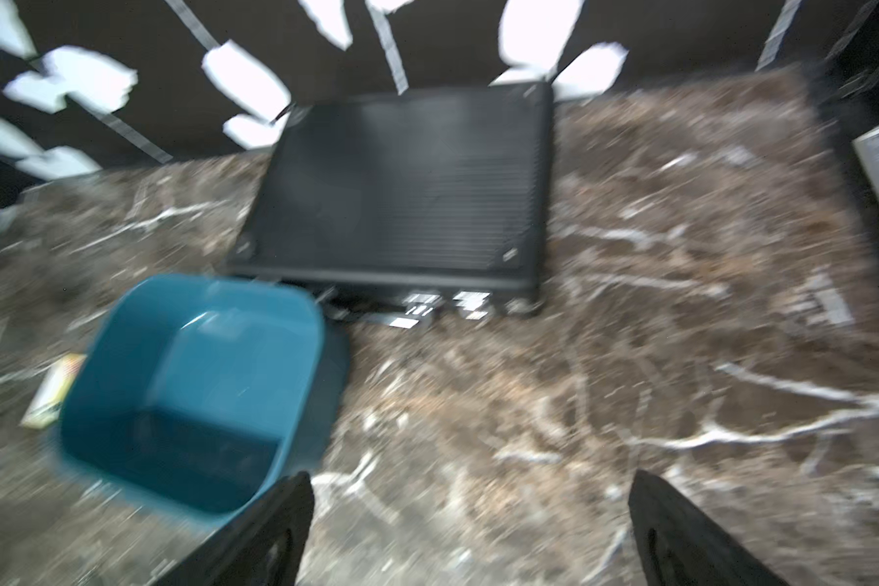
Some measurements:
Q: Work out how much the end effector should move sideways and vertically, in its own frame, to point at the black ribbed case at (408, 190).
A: The gripper should go 5.3 cm to the left and 3.8 cm up.
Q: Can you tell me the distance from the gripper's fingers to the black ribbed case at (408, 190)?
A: I'd put it at 24.4 cm.
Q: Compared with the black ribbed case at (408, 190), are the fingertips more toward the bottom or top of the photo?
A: The fingertips are closer to the bottom edge than the black ribbed case at (408, 190).
